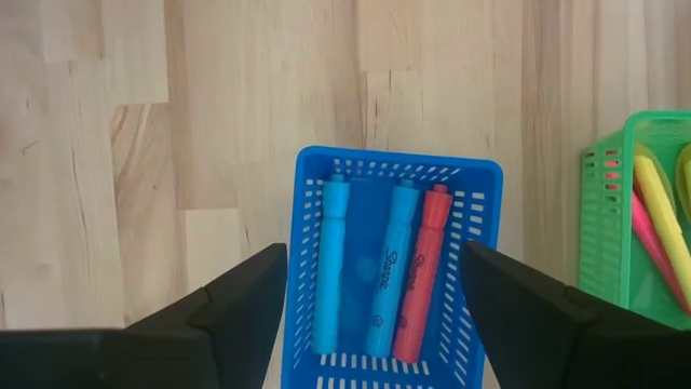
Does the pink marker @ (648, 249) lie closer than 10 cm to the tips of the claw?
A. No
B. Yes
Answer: A.
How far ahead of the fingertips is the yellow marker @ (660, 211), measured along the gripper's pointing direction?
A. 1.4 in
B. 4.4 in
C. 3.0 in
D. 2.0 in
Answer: B.
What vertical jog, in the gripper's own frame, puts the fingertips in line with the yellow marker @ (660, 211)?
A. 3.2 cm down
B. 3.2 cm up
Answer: A.
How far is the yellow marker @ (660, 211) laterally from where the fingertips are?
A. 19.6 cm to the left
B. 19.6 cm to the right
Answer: B.
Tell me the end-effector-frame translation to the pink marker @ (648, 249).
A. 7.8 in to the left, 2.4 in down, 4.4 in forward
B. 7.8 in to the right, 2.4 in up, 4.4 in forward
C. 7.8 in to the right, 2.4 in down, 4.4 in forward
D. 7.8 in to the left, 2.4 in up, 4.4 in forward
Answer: C.
